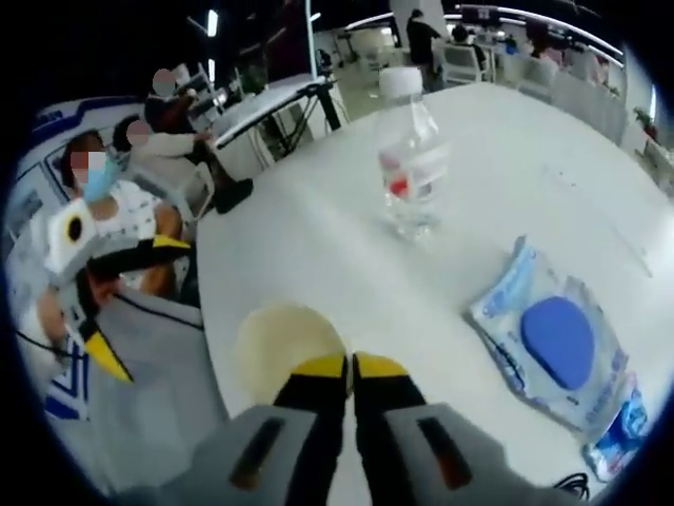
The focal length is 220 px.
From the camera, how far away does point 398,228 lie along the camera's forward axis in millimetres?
252

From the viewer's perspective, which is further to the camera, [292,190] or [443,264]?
[292,190]

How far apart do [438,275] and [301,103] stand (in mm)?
1965

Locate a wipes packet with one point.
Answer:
(558, 343)

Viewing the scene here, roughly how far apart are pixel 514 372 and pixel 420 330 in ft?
0.329

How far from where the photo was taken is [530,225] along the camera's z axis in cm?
20.6

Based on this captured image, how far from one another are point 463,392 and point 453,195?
0.785 feet

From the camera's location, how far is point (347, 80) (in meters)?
3.776

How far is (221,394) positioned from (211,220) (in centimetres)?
36.5

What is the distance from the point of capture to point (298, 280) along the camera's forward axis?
0.257 metres

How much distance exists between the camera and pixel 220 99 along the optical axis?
304.8 centimetres

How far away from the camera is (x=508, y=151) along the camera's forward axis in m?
0.294

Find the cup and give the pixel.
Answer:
(284, 346)

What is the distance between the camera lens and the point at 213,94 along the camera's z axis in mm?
2913

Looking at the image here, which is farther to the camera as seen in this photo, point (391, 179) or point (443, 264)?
point (443, 264)

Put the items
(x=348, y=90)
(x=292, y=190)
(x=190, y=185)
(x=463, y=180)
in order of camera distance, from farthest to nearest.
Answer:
(x=348, y=90) > (x=190, y=185) > (x=292, y=190) > (x=463, y=180)

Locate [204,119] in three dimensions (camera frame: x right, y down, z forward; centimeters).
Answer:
(-261.6, -250.8, 284.9)

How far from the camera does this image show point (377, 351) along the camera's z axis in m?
0.187

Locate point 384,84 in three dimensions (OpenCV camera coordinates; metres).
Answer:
(0.028, -0.126, 0.125)
